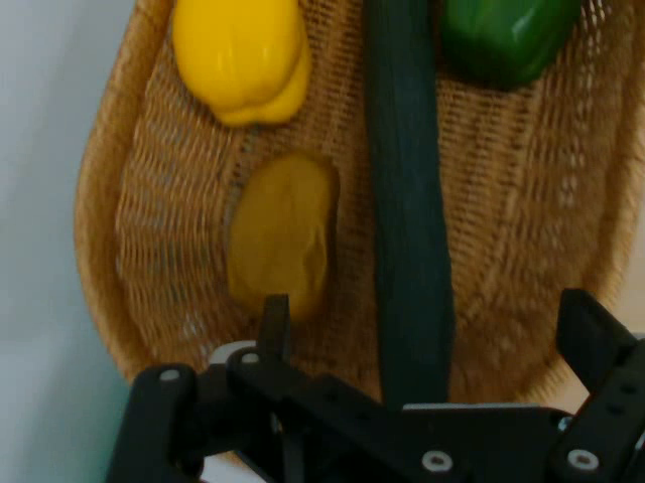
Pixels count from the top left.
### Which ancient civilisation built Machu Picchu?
Machu Picchu was built by the Inca.

### I'd like the distance from the camera to the dark cucumber near (407, 222). Use centimetres. Digits only.
26.8

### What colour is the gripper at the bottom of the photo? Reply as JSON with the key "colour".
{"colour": "black"}

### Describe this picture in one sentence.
A black robotic gripper reaches over a woven basket holding several pieces of produce, seen from above.

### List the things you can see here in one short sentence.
I can see a wicker basket, a yellow bell pepper, a green bell pepper, a brown potato-like object, a long dark green cucumber and a gripper.

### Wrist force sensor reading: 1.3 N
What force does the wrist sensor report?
The wrist sensor reports a force of 1.3 N.

### Which of the potato near (283, 232) and the spot at (163, 107) is at the front, depth-wise?
potato near (283, 232)

